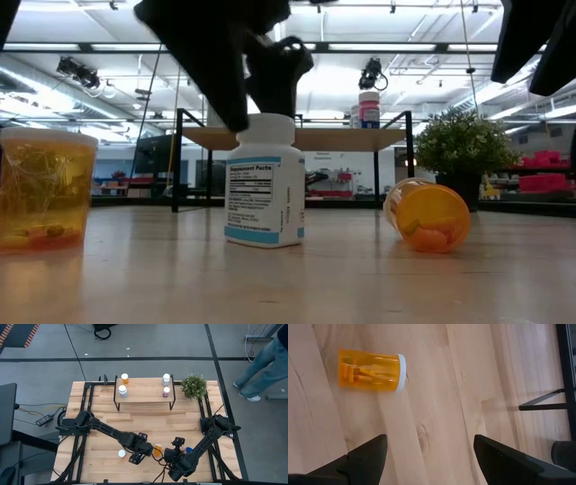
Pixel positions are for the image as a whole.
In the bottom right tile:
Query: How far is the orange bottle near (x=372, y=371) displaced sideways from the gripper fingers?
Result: left: 2.4 inches
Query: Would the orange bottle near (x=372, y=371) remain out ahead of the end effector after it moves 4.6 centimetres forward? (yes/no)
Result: yes
